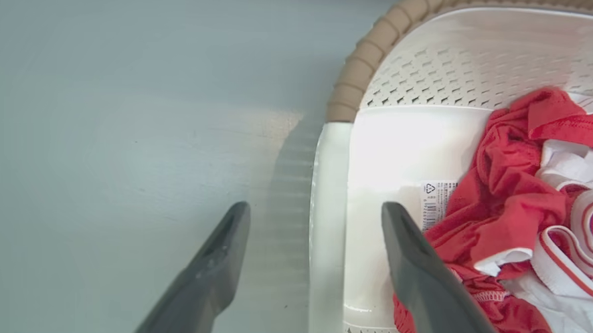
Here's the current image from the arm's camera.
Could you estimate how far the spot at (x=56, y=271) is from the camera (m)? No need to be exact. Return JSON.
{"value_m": 0.23}
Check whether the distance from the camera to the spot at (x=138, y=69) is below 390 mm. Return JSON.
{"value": true}
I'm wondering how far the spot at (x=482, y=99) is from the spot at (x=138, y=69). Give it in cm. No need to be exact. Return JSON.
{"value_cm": 24}
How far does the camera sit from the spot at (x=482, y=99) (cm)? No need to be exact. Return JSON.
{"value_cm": 23}
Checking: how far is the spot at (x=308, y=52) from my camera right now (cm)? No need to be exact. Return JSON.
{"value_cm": 26}
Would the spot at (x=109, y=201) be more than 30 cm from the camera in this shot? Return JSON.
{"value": false}
